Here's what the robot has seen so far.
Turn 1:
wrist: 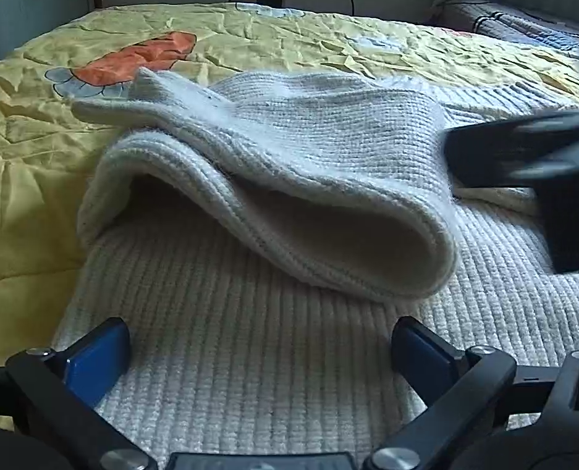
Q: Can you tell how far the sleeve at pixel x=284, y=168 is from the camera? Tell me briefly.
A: It's 155 mm away.
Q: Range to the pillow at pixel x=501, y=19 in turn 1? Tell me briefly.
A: 1038 mm, roughly.
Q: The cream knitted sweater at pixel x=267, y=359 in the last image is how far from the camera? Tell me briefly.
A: About 146 mm from the camera.
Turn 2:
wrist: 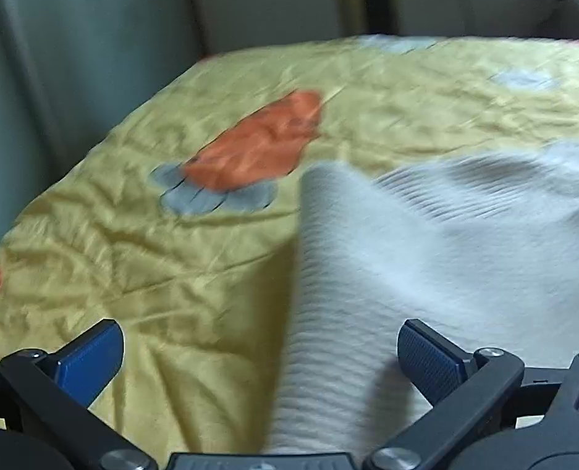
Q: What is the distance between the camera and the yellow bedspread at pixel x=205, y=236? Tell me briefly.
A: Roughly 277 mm.
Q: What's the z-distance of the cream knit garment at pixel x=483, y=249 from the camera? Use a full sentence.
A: The cream knit garment at pixel x=483, y=249 sits about 210 mm away.
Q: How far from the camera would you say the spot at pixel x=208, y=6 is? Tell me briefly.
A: Its depth is about 1350 mm.
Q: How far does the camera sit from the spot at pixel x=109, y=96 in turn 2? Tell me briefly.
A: It's about 951 mm away.
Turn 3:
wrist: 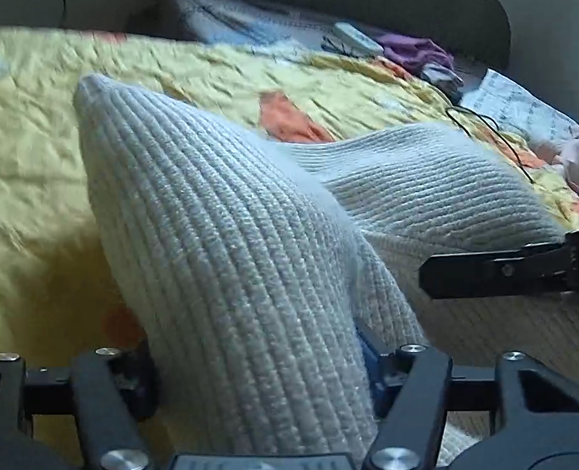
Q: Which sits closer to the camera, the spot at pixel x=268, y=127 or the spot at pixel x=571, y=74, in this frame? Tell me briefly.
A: I'd say the spot at pixel x=268, y=127.
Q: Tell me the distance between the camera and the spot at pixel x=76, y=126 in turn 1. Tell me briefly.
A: Depth: 290 mm.
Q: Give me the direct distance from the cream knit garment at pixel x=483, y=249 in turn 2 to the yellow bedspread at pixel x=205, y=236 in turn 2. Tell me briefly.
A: The distance is about 159 mm.
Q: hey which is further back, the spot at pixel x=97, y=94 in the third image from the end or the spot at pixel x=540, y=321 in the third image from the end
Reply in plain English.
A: Farther: the spot at pixel x=97, y=94 in the third image from the end
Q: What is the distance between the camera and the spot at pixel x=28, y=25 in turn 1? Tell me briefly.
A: Roughly 941 mm.
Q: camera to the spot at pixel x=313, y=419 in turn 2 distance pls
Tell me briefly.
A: Maybe 143 mm.
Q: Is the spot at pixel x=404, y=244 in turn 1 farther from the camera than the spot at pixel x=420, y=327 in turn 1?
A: yes
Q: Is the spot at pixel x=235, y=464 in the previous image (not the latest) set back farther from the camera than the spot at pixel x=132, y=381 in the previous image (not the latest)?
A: no
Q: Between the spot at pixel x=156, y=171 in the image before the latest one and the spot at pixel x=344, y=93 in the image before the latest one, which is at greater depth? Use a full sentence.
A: The spot at pixel x=344, y=93 in the image before the latest one is deeper.
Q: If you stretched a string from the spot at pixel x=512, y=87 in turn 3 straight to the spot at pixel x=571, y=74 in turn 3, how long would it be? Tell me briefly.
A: It comes to 1115 mm.
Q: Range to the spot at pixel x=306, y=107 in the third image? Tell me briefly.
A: Estimated at 579 mm.
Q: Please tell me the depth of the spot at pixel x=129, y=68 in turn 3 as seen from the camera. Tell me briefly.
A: I'd estimate 517 mm.
